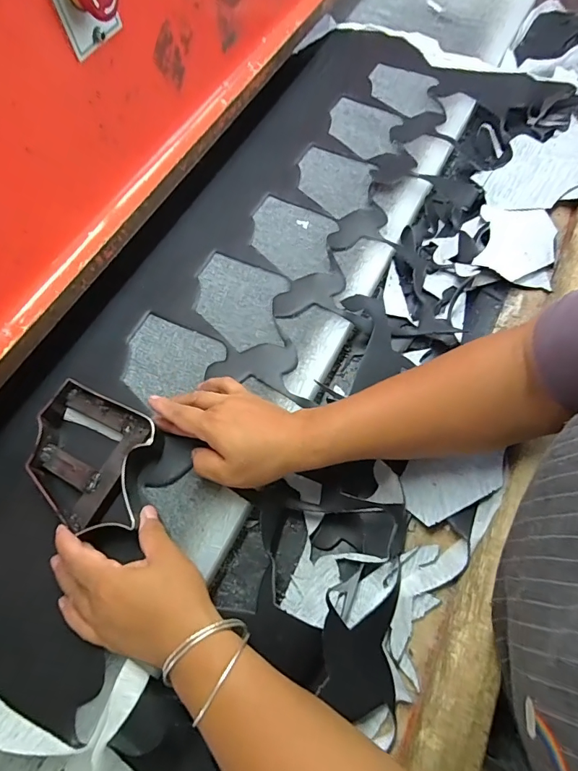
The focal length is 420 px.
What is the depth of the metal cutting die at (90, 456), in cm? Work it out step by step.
Edge pixels: (127, 406), (61, 522)
Physical span ~ 12.5 cm
Apparent span = sqrt((127 - 61)**2 + (522 - 406)**2) = 133 px
Depth = focal length * physical span / apparent span = 420 * 12.5 / 133 = 39.5 cm
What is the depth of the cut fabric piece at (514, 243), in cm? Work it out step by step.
Edge pixels: (472, 264), (550, 277)
Physical span ~ 9.7 cm
Apparent span = sqrt((550 - 472)**2 + (277 - 264)**2) = 79 px
Depth = focal length * physical span / apparent span = 420 * 9.7 / 79 = 51.6 cm
